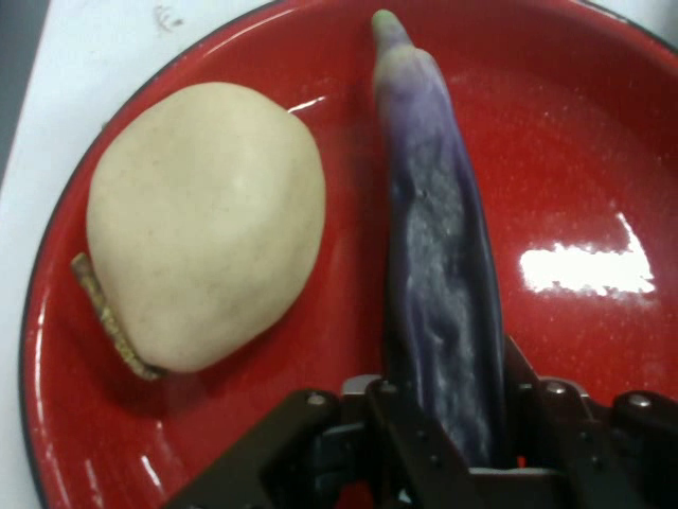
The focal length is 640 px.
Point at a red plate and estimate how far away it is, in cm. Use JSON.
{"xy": [592, 138], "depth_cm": 23.5}
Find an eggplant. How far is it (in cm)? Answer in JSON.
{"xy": [439, 266], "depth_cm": 17.5}
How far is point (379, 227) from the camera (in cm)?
23.9
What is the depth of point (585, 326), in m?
0.22
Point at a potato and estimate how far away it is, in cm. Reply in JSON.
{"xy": [206, 223], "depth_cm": 17.9}
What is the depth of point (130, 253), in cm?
18.2
